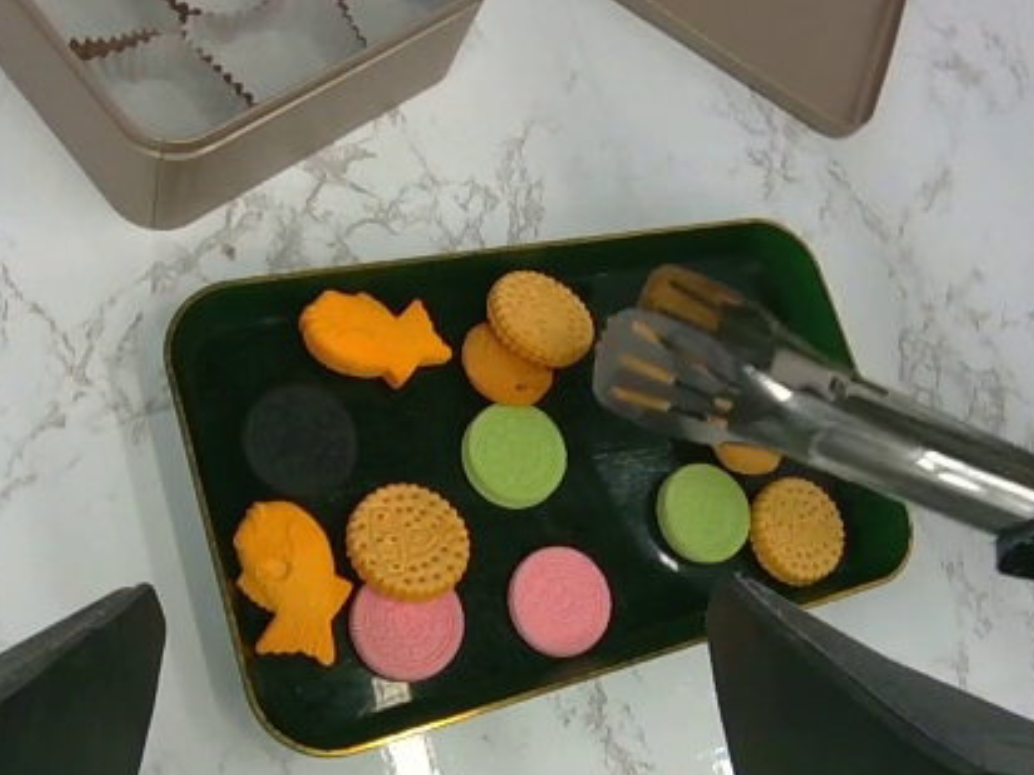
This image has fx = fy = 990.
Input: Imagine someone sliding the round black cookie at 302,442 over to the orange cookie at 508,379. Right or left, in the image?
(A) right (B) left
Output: A
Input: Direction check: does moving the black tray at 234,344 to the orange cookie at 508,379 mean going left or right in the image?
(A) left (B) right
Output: B
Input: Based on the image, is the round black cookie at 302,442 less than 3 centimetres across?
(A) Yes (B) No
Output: B
